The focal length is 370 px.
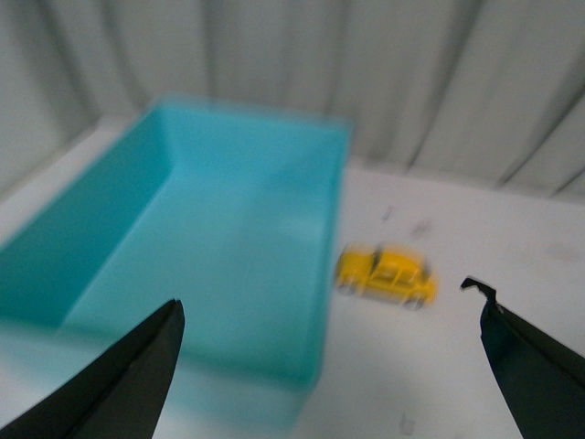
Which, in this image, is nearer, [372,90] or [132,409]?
[132,409]

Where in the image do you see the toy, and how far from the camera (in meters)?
[386,277], 0.362 meters

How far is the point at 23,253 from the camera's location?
0.928 feet

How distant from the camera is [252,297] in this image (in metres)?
0.371

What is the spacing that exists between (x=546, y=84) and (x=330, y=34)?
258 mm

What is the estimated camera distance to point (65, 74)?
1.706ft

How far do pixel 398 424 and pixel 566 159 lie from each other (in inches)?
17.19

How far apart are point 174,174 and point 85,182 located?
6.63 inches

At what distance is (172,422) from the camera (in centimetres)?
28.0

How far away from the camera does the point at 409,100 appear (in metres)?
0.466

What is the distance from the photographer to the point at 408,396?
31.2 centimetres

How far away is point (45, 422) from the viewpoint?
6.0 centimetres

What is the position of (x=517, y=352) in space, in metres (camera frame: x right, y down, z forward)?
(0.053, 0.030, 0.085)

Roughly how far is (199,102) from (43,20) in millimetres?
214

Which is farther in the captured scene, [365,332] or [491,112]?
[491,112]

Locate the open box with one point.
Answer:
(91, 219)

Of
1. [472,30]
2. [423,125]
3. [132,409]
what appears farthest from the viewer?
[423,125]

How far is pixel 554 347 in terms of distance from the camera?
0.079 meters

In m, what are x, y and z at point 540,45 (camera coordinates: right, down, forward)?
(0.267, -0.193, 0.388)
